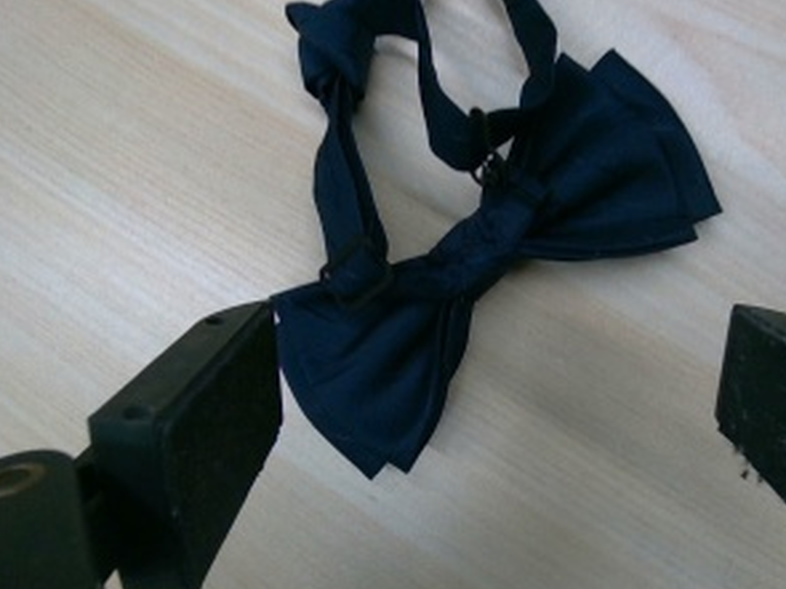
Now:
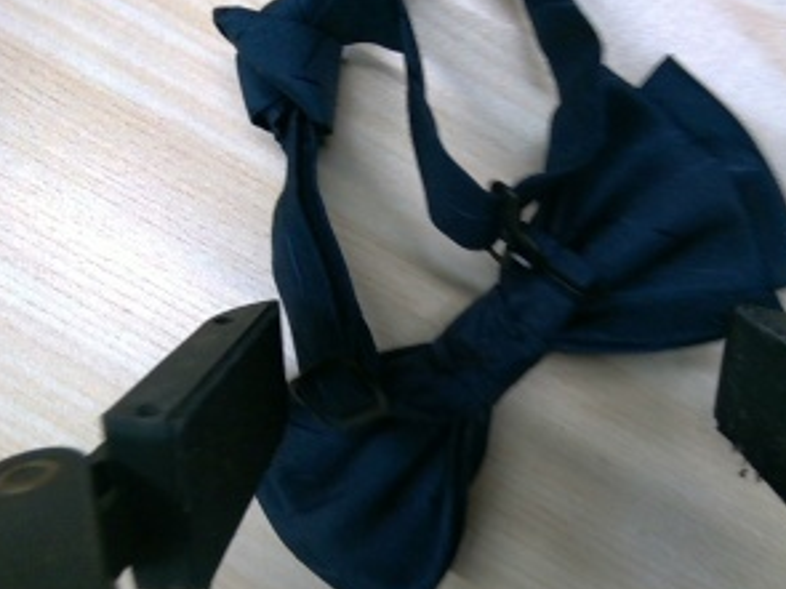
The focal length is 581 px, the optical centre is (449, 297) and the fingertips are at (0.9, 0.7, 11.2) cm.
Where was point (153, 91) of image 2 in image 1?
[232, 70]
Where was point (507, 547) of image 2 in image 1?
[480, 429]
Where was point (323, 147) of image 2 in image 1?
[356, 111]
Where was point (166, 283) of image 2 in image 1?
[229, 213]
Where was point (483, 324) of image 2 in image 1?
[467, 230]
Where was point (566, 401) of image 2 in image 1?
[532, 314]
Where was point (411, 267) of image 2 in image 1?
[416, 203]
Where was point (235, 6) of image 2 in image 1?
[301, 2]
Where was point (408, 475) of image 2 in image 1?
[409, 349]
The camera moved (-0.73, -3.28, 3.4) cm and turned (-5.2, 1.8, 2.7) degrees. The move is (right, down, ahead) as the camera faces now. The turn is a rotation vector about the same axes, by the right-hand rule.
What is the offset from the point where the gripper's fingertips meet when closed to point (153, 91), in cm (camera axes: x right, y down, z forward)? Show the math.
Match in image 1: (232, 70)
Lens distortion: small
Corrected for the turn = (232, 70) rotated by (5.2, -1.8, -2.7) degrees = (189, 15)
Disparity in y = 15 - 91 = -76 px
Pixels from centre = 15 - 297 = -282 px
Depth = (focal length * move down - pixels from centre * move ahead) / disparity = (581 * (-3.28) - (-282) * 3.4) / (-76) = (-1905.68 - (-958.8)) / (-76) = -946.88 / (-76) = 12.5 cm
Right of the camera = (x - centre x) * depth / focal length = (153 - 449) * 12.5 / 581 = -6.4 cm
Down from the camera = (y - centre y) * depth / focal length = (91 - 297) * 12.5 / 581 = -4.4 cm
Offset = (right, down, depth) - fingertips = (-6.4, -4.4, 12.5) - (0.9, 0.7, 11.2) = (-7.3, -5.1, 1.3) cm
Between the fingers? no
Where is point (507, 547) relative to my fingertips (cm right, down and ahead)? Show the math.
Match in image 1: (480, 429)
Lens distortion: small
Corrected for the turn = (480, 429) rotated by (5.2, -1.8, -2.7) degrees = (466, 373)
Disparity in y = 373 - 547 = -174 px
Pixels from centre = 373 - 297 = 76 px
Depth = (focal length * move down - pixels from centre * move ahead) / disparity = (581 * (-3.28) - 76 * 3.4) / (-174) = (-1905.68 - 258.4) / (-174) = -2164.08 / (-174) = 12.4 cm
Right of the camera = (x - centre x) * depth / focal length = (507 - 449) * 12.4 / 581 = 1.2 cm
Down from the camera = (y - centre y) * depth / focal length = (547 - 297) * 12.4 / 581 = 5.3 cm
Offset = (right, down, depth) - fingertips = (1.2, 5.3, 12.4) - (0.9, 0.7, 11.2) = (0.3, 4.6, 1.2) cm
Between the fingers? no
